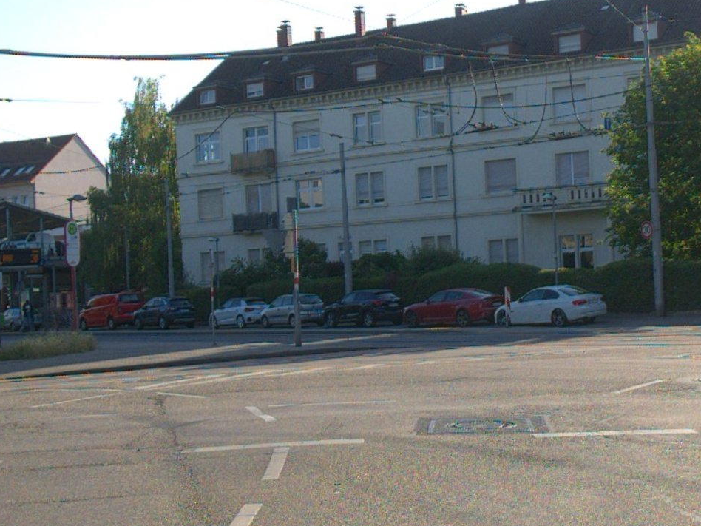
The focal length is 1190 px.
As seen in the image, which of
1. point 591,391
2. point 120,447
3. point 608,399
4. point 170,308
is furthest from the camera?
point 170,308

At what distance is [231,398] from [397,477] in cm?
679

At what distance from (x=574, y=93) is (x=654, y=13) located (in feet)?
21.5

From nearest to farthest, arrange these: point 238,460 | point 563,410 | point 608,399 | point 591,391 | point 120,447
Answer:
1. point 238,460
2. point 120,447
3. point 563,410
4. point 608,399
5. point 591,391

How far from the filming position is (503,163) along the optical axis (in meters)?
67.7

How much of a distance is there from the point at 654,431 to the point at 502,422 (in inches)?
64.4

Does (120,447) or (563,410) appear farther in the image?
(563,410)

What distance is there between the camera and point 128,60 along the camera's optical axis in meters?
29.2

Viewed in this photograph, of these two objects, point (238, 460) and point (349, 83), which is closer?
point (238, 460)

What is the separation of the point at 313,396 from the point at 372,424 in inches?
127

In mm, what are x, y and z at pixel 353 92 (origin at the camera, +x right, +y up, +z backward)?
(179, 9815, -72665)

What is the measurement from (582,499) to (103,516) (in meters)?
3.17

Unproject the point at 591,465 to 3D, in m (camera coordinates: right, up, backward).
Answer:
(1.87, -1.50, -9.18)

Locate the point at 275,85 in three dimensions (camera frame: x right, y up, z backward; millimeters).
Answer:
(-4817, 10934, -77826)

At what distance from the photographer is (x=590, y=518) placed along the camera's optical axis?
7.28m

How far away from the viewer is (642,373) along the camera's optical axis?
16.3 metres

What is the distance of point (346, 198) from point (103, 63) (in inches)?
1736

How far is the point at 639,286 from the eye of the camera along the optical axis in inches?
1694

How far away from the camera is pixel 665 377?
611 inches

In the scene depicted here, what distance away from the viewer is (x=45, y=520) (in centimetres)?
805

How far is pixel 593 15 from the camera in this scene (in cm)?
6925

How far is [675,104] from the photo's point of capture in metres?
45.3

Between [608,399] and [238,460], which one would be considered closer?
[238,460]
